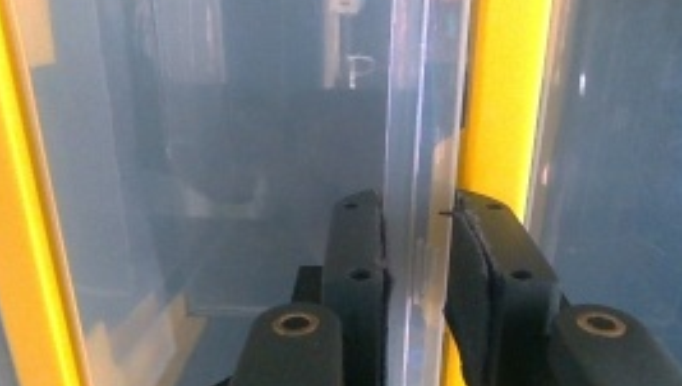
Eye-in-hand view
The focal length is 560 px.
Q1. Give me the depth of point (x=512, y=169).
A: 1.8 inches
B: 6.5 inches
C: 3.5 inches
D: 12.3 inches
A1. C

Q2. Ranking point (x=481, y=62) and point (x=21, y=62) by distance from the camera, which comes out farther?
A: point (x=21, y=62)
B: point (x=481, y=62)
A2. A

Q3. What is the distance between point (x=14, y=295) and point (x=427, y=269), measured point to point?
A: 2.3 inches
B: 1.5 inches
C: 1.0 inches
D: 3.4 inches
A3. D

